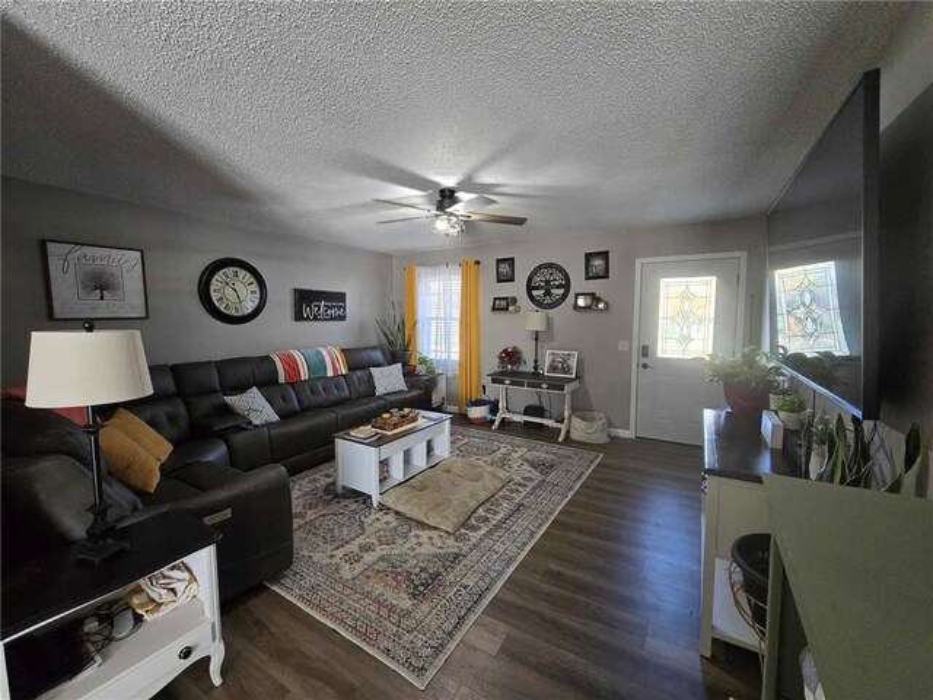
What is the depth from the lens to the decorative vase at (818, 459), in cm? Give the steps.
Edge pixels: (819, 445), (814, 479)
True size parallel to the image plane ≈ 12.9 cm
Size in pixels = √((819 − 814)² + (479 − 445)²) = 34 px
Focal length ≈ 370 px
Depth = focal length × true size / size in pixels = 370 × 12.9 / 34 = 140.4 cm
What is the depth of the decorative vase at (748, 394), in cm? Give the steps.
Edge pixels: (723, 395), (768, 395)
True size parallel to the image plane ≈ 28.1 cm
Size in pixels = 768 − 723 = 45 px
Depth = focal length × true size / size in pixels = 370 × 28.1 / 45 = 231.0 cm
